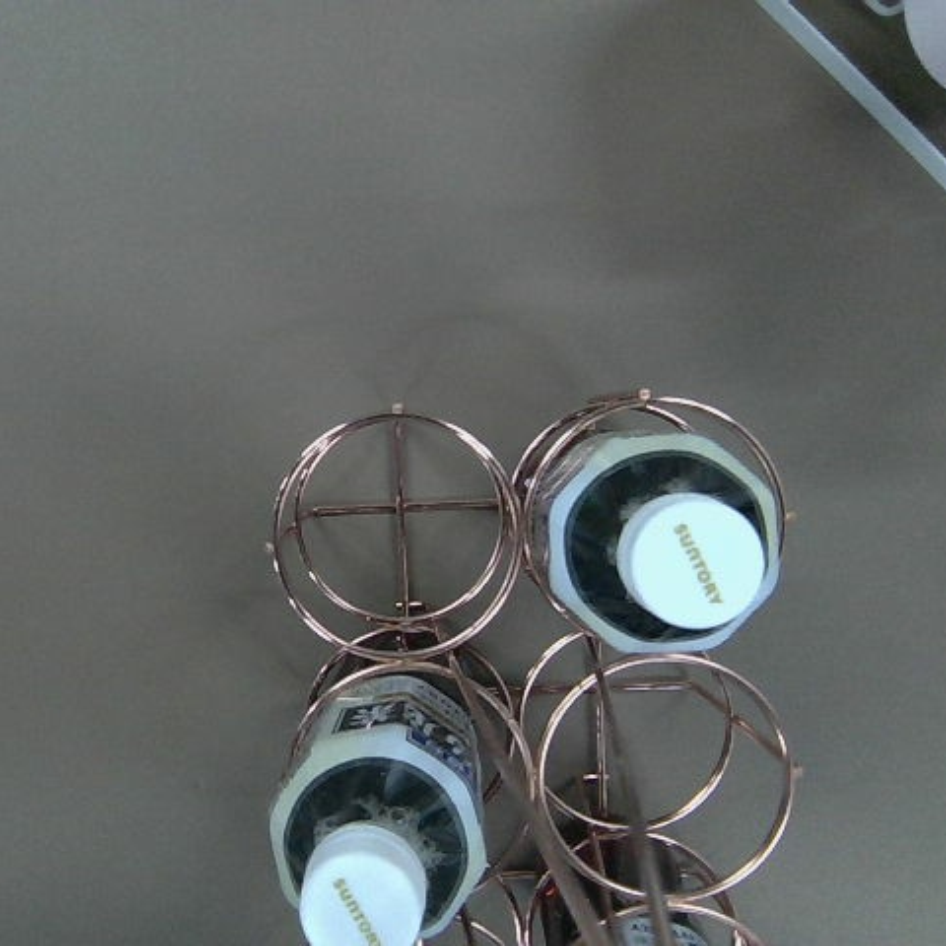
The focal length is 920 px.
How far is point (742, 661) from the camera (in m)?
0.440
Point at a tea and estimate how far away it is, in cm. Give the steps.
Location: (661, 537)
Endpoints: (655, 434), (655, 651)
Size in pixels = 651 − 434 = 217 px
Real size ≈ 6.7 cm
Depth = focal length × real size / size in pixels = 920 × 6.7 / 217 = 28.4 cm
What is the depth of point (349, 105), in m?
0.426
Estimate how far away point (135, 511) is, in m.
0.449
